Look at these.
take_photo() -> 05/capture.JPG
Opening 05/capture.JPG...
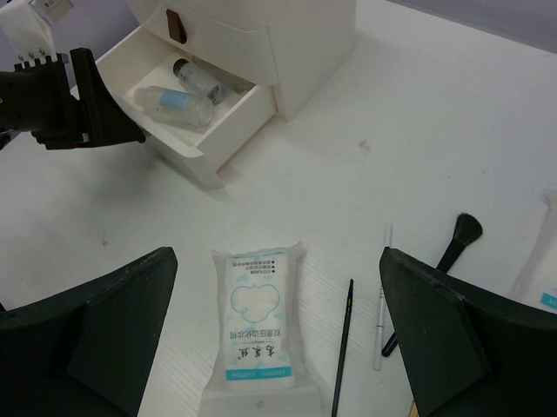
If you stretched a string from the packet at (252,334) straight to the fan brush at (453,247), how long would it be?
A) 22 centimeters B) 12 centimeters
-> A
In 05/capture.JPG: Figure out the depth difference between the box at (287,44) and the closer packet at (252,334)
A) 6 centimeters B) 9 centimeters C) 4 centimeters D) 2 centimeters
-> A
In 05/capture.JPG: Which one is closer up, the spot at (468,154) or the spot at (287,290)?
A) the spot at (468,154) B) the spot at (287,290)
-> B
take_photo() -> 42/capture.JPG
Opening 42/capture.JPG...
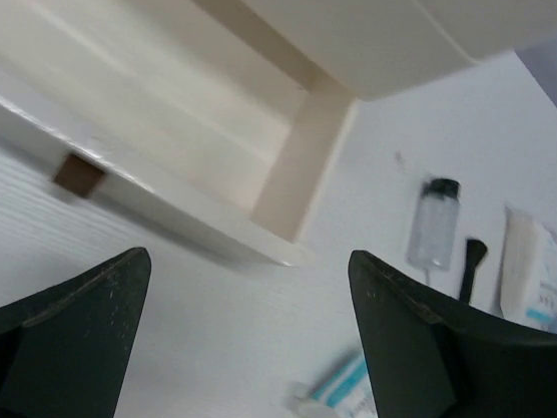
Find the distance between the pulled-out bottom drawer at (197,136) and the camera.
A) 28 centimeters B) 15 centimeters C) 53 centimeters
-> A
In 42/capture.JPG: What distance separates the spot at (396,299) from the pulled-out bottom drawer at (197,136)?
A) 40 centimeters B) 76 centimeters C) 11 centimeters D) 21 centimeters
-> D
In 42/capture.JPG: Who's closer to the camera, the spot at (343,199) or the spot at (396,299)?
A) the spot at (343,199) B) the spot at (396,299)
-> B
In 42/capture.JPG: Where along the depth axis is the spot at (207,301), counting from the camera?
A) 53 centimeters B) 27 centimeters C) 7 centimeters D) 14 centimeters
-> B
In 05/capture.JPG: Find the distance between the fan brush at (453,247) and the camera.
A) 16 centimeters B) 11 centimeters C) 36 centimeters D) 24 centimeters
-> C
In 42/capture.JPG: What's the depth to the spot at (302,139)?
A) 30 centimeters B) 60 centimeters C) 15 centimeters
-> A
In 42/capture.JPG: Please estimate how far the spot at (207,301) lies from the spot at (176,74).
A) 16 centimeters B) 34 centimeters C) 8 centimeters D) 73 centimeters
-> A
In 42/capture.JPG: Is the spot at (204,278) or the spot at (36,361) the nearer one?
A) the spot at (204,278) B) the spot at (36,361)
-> B
